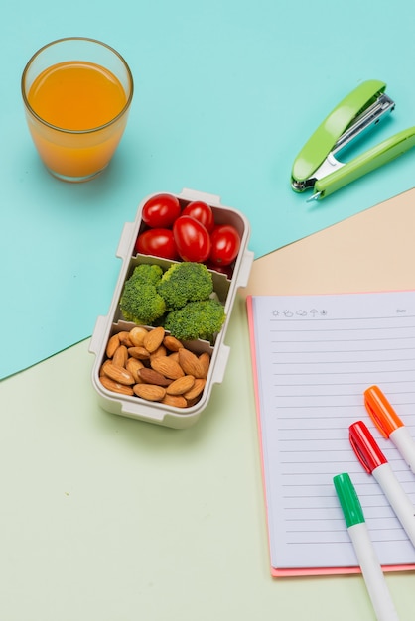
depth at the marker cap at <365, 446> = 0.866 m.
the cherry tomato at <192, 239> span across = 0.025 m.
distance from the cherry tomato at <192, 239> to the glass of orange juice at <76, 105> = 0.147 m.
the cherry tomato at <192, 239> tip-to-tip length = 0.037 m.
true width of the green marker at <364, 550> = 0.012 m.
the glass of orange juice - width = 0.081 m.
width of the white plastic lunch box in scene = 0.085 m.
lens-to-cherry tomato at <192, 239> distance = 0.862 m.
